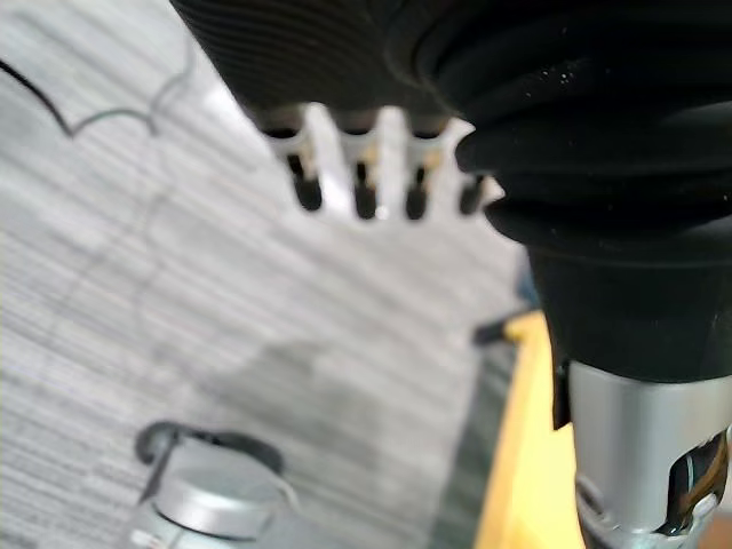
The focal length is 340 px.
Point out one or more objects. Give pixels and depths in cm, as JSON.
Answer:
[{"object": "floor", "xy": [137, 286], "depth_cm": 47.3}]

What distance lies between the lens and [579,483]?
0.083 m

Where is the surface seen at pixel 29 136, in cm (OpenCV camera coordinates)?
(-47.1, -20.1, 45.7)

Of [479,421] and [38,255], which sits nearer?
[38,255]

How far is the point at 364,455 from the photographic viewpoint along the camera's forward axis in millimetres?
536

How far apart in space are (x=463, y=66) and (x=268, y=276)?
1.737 ft

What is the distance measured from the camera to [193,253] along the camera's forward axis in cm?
51.4

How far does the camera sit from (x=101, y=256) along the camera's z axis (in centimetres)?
46.3

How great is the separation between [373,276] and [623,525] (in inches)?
22.43

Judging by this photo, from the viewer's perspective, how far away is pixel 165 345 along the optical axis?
467 mm

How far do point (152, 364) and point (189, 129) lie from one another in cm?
37.7

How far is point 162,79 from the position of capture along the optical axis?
57.1 centimetres

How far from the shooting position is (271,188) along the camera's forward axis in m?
0.602

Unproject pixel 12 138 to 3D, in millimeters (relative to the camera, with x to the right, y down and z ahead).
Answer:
(-485, -194, 447)

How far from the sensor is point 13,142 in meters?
0.446

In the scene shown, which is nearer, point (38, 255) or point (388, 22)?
point (388, 22)

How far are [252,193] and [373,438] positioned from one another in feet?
1.482

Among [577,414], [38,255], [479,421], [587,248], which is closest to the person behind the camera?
[587,248]
